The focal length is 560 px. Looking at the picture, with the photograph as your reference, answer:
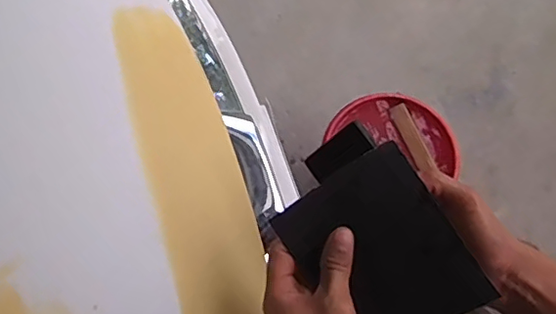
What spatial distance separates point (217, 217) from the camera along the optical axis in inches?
20.44

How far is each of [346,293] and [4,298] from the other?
0.249m

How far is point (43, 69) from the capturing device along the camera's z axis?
0.661m

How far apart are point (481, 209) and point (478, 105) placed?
3.571 feet

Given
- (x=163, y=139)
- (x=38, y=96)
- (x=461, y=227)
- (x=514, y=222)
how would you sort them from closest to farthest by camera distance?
(x=461, y=227) → (x=163, y=139) → (x=38, y=96) → (x=514, y=222)

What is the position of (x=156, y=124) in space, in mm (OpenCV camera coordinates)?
(-114, -30, 524)

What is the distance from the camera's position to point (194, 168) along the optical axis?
530 mm

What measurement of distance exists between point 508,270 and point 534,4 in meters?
1.313

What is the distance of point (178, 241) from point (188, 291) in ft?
0.143

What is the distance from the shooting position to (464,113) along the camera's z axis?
1431 mm

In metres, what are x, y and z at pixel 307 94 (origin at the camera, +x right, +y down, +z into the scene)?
(0.074, -0.158, 1.404)

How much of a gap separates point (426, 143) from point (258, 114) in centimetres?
40.5

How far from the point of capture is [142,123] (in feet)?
1.688

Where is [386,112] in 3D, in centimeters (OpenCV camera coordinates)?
(22.1, -9.2, 112.6)

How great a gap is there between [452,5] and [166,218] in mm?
1289

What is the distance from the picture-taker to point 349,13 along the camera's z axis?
1.511 metres

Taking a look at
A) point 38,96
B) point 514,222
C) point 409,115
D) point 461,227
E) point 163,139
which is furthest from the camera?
point 514,222

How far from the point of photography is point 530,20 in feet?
4.936

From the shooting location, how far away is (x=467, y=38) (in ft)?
4.901

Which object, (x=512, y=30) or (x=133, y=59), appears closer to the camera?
(x=133, y=59)

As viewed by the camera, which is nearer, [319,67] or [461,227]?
[461,227]

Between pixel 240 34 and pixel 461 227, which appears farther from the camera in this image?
pixel 240 34

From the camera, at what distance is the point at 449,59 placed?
147.9 cm
